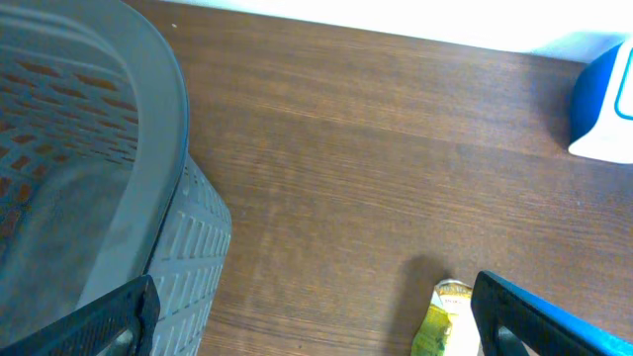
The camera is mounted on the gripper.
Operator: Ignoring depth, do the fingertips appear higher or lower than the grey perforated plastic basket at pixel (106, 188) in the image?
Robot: lower
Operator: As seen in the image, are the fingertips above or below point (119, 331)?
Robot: above
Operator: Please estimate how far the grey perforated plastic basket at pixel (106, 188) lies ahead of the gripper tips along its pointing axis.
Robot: approx. 26.7 cm
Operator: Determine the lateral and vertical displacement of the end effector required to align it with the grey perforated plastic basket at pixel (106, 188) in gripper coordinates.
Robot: left: 25.4 cm, down: 10.6 cm
